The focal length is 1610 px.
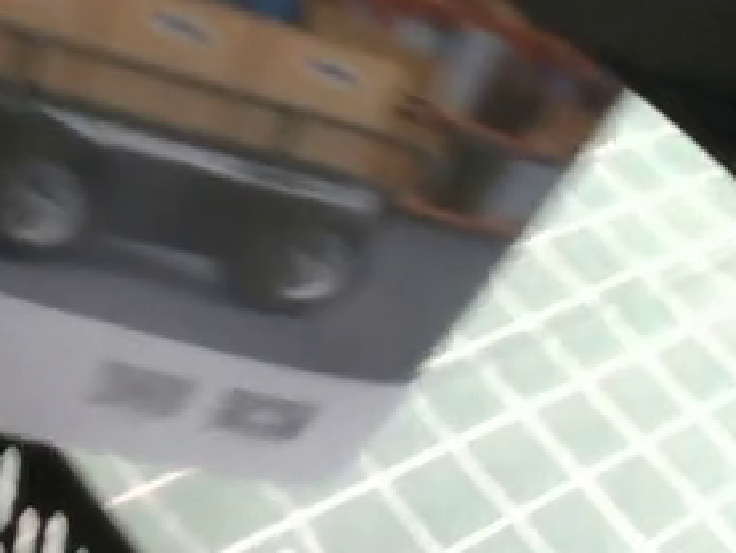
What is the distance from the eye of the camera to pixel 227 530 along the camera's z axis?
0.580 metres

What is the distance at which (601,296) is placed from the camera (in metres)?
0.773

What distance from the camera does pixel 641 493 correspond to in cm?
68.9

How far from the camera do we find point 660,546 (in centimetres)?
67.0

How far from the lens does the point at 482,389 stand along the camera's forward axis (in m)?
0.691

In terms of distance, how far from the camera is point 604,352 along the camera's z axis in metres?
0.745

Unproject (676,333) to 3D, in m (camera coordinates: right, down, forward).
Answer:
(0.148, 0.027, 0.780)

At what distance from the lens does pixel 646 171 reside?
0.875 m

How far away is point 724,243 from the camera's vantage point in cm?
85.7

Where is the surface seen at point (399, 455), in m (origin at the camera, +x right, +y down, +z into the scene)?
(0.013, 0.070, 0.643)

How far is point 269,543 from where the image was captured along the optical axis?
58.4 centimetres
